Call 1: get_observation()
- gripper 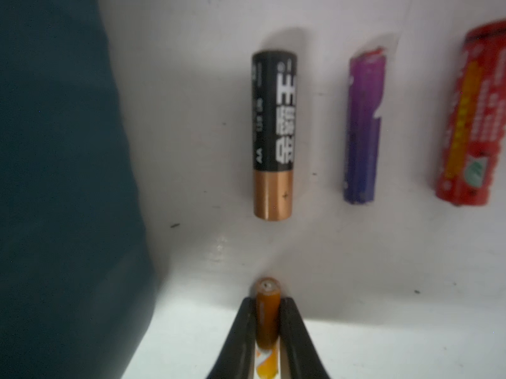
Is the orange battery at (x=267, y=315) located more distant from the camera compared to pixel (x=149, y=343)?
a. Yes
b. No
b.
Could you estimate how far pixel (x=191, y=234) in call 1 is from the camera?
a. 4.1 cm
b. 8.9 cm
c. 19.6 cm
b.
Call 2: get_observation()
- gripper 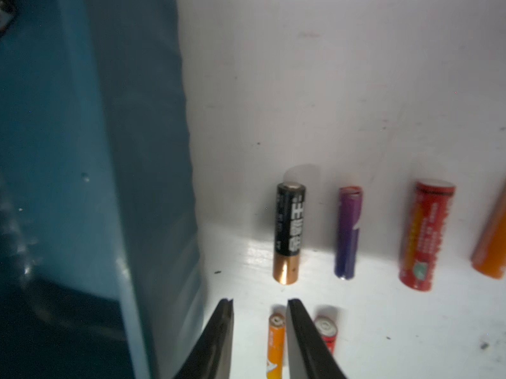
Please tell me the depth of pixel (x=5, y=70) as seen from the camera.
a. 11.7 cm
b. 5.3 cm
a.
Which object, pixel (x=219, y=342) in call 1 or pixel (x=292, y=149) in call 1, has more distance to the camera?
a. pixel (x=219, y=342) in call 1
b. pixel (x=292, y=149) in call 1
a.
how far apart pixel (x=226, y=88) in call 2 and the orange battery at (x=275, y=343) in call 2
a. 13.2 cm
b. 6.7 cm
a.
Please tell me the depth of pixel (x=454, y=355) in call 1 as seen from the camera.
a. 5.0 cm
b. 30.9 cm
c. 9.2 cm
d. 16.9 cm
c.
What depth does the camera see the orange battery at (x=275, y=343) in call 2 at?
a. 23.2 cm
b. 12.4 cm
b.
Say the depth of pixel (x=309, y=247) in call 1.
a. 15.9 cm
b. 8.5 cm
b.
